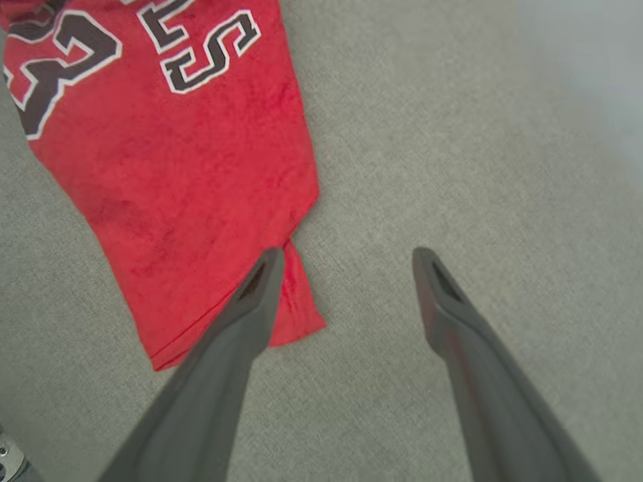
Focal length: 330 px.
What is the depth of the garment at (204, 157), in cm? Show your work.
Actual size: about 14.2 cm
Opposite edges: (62, 187), (308, 137)
Size in pixels = sqrt((308 - 62)^2 + (187 - 137)^2) = 251 px
Depth = focal length * actual size / size in pixels = 330 * 14.2 / 251 = 18.7 cm
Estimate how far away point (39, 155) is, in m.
0.171
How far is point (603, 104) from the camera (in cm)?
42.9
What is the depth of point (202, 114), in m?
0.188
